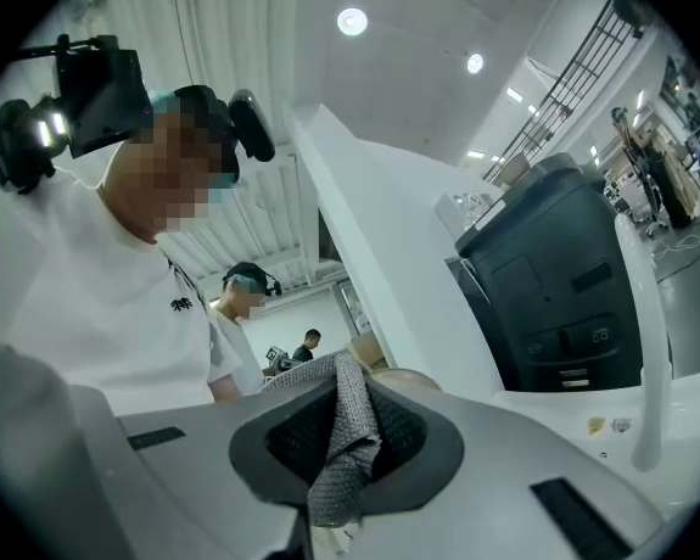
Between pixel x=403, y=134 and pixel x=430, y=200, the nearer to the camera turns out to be pixel x=430, y=200.
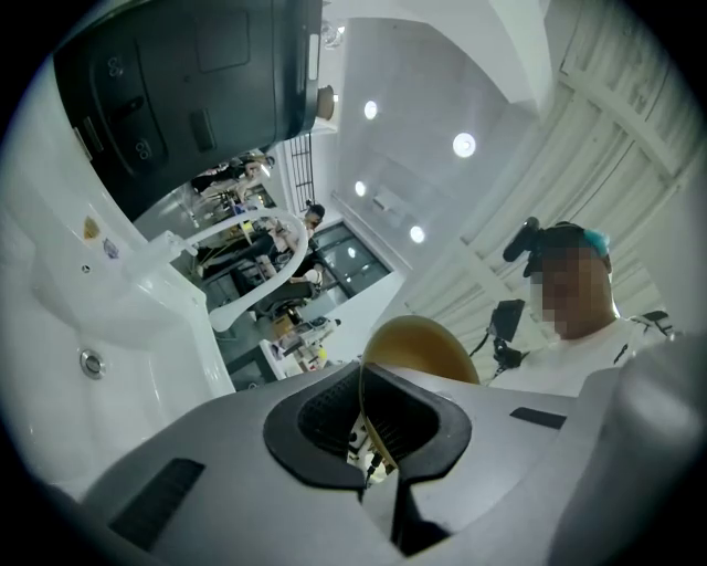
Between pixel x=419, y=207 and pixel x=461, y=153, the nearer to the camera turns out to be pixel x=461, y=153.
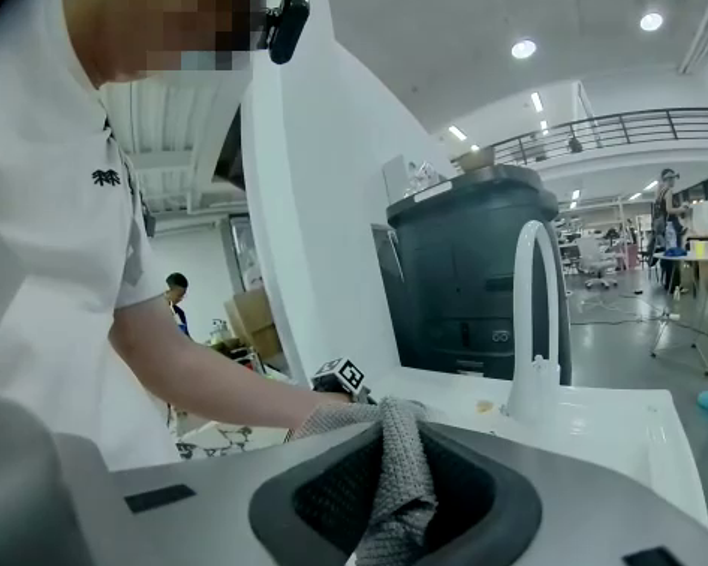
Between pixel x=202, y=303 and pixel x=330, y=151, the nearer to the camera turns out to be pixel x=330, y=151.
